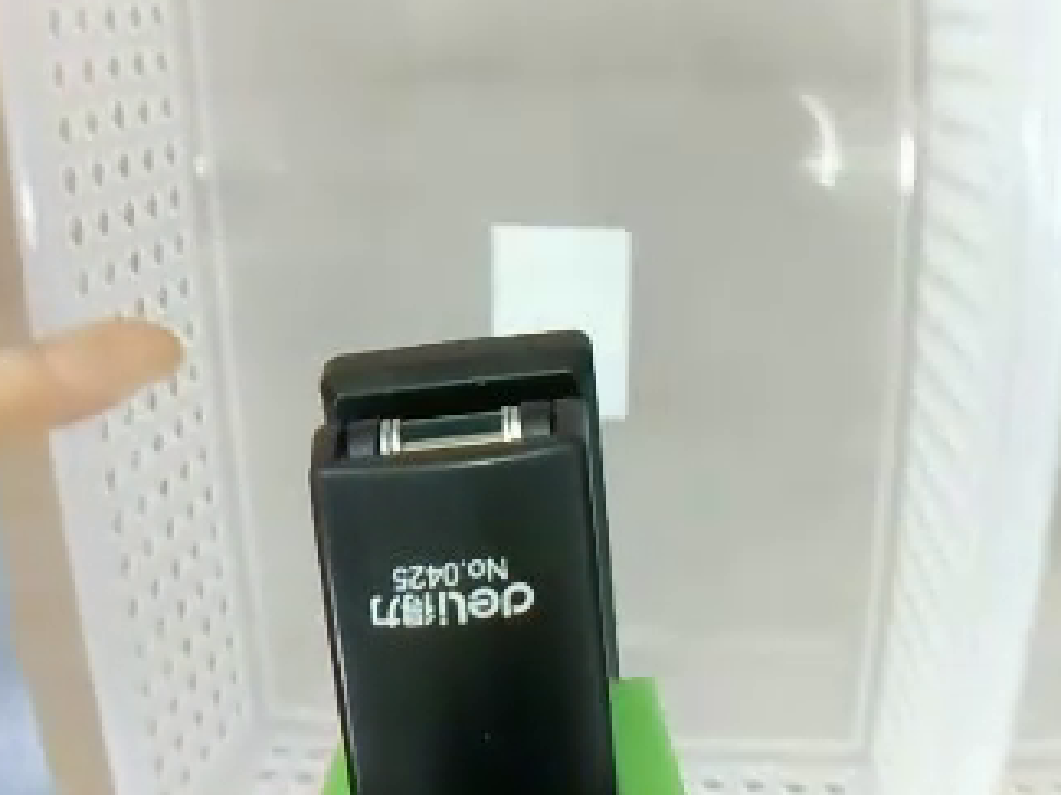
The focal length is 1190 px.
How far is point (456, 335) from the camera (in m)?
0.312
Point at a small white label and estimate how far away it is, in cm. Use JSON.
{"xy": [558, 276], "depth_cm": 30.1}
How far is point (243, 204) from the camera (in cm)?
31.2
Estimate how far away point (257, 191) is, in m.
0.310
